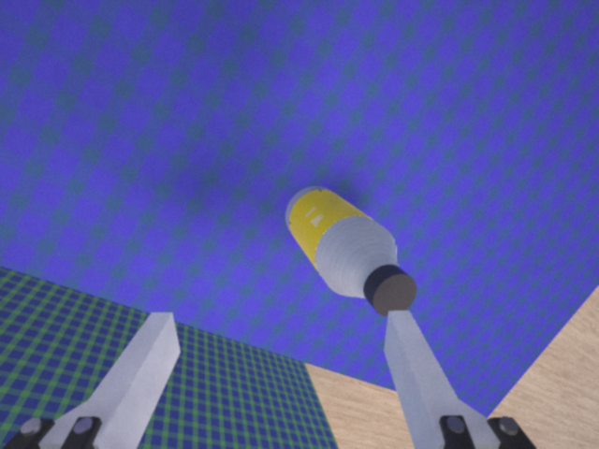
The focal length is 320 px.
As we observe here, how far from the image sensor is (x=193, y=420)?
0.655 metres

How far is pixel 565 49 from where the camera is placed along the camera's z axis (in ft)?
1.159

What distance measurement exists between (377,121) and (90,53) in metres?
0.247

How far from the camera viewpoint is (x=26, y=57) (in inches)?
9.06

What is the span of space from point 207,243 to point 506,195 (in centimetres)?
36.2

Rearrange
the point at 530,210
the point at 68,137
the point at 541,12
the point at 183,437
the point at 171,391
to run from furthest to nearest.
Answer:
1. the point at 171,391
2. the point at 183,437
3. the point at 530,210
4. the point at 541,12
5. the point at 68,137

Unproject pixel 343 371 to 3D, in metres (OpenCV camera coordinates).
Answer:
(0.058, 0.195, 0.430)

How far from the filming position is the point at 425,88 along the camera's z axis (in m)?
0.323

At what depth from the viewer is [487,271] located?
0.441 metres

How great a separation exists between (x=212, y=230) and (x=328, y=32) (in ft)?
0.676

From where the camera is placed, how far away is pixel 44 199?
264 mm

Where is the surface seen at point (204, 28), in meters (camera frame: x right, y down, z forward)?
(-0.074, -0.153, 0.254)

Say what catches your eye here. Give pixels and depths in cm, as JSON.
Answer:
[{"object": "bottle", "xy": [349, 250], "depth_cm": 21.8}]

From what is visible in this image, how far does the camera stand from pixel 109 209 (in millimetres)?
280

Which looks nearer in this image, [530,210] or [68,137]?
[68,137]

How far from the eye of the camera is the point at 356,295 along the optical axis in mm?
224

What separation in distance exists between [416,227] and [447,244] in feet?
0.184

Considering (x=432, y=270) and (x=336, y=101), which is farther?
(x=432, y=270)
